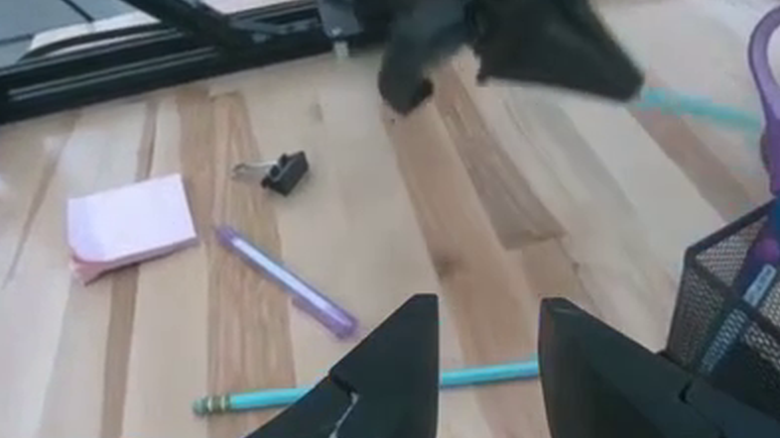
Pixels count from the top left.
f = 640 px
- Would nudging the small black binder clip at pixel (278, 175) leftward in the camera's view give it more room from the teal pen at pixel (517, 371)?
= yes
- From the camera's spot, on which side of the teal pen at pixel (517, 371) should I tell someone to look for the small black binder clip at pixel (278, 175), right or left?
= left
